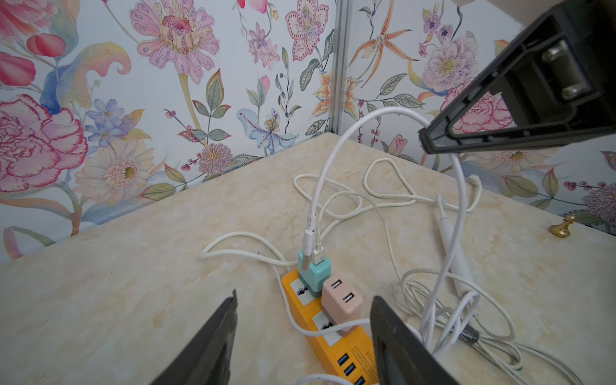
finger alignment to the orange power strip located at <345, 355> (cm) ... right by 4.0, then down by 14.5
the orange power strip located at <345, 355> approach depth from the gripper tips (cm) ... 5.7
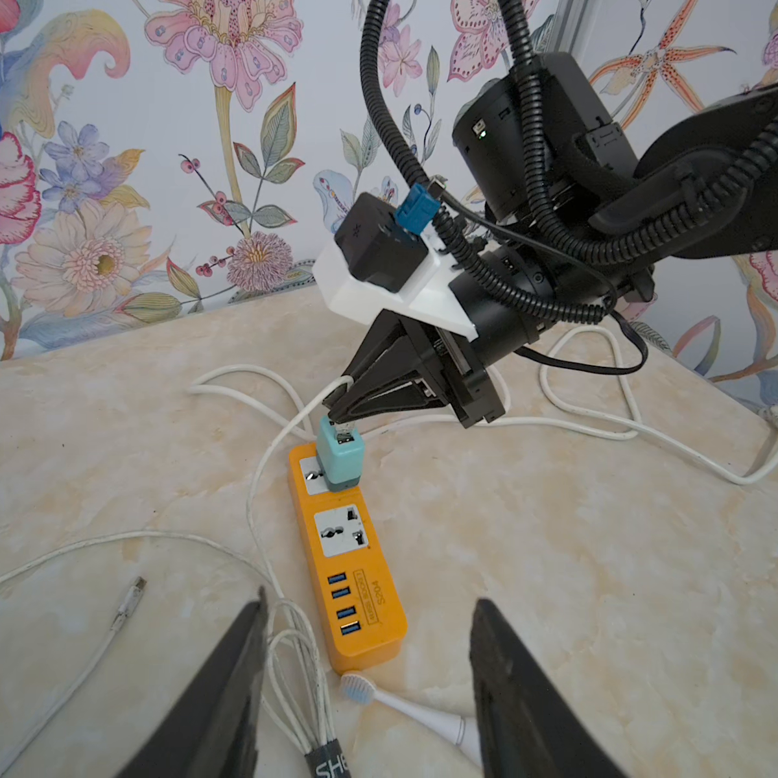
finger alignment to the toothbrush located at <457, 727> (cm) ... right by 5.3, then down by 21.3
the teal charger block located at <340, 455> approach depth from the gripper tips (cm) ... 19.6
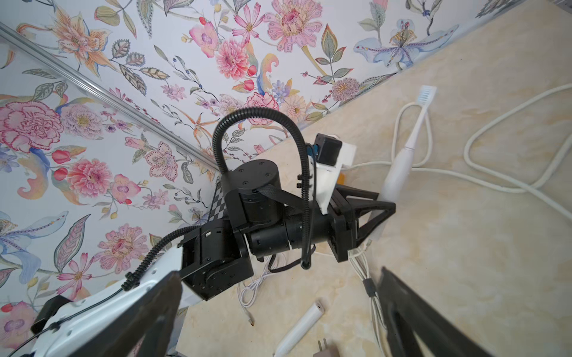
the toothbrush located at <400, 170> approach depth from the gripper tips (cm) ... 18.0
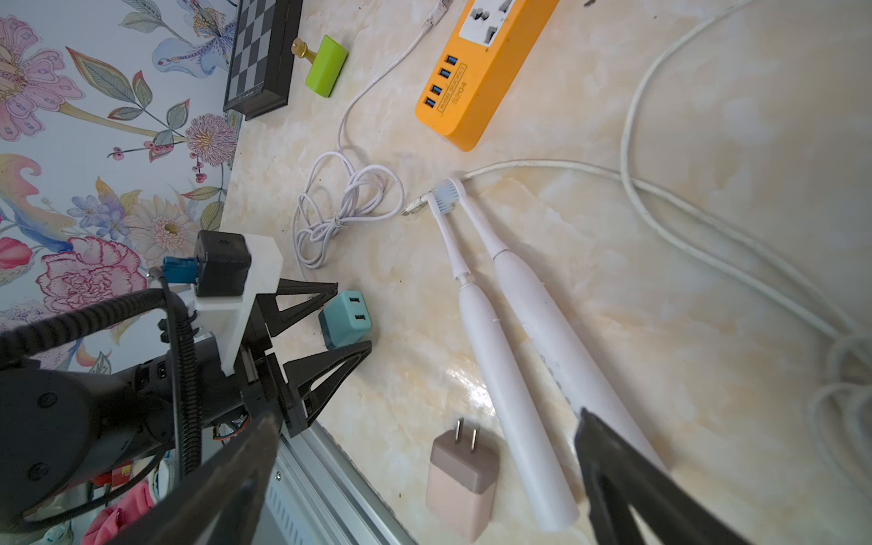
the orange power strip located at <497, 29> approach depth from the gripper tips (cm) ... 18.8
